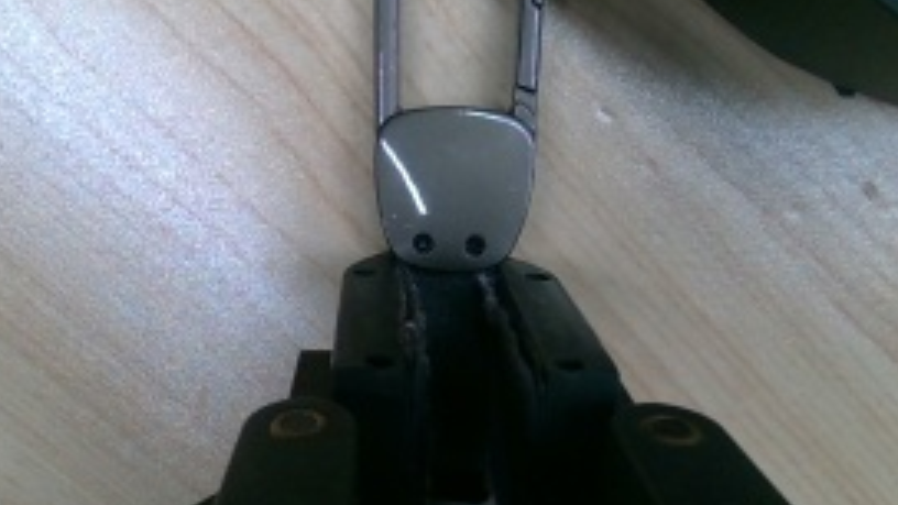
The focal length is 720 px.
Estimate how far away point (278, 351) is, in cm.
10.9
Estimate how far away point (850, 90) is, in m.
0.098
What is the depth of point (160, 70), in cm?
9.8
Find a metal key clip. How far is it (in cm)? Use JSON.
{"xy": [457, 150], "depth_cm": 7.9}
